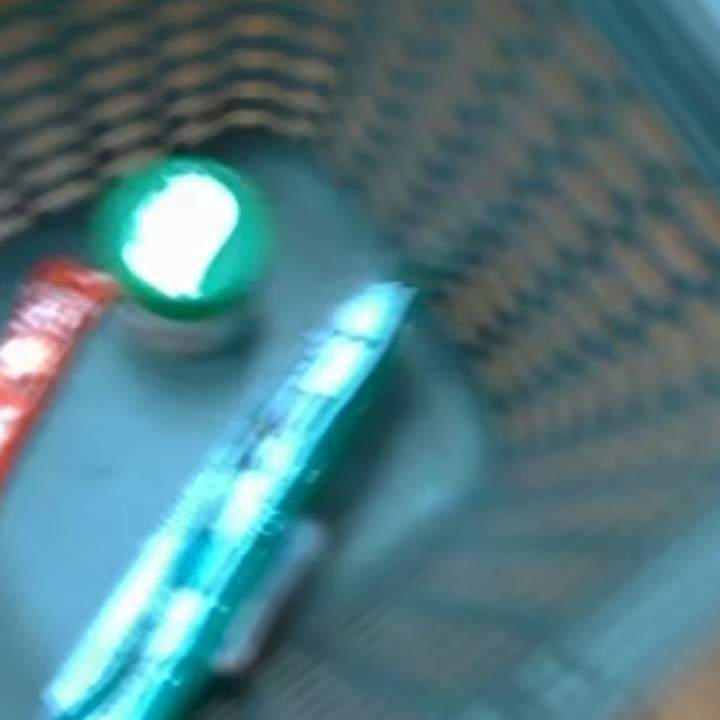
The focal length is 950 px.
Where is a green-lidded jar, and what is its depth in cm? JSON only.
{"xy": [184, 219], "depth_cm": 38.2}
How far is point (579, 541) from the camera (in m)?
0.308
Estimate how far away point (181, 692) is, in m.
0.337
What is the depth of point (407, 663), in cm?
30.7
